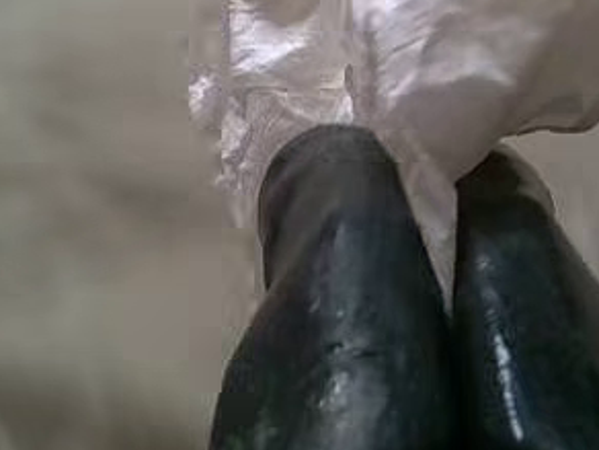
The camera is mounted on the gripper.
Tell me how far into the scene the spot at column 128, row 225 sits, measured from the camera. Report lengths in cm. Number only.
22.8

What's farther from the viewpoint: the spot at column 407, row 83 or the spot at column 27, row 130?
spot at column 27, row 130

What's the depth of the spot at column 398, row 103 in this frame? Report lengths in cm. Number only.
7.3

What is the distance between the camera and the spot at column 105, row 276? Report lengths in cm. Number only.
22.4

At what distance from the camera does the spot at column 470, row 27 appear? Report lengths in cm. Number only.
7.3

Would you say the spot at column 329, row 142 lies more than 14 centimetres from where the camera is?
No

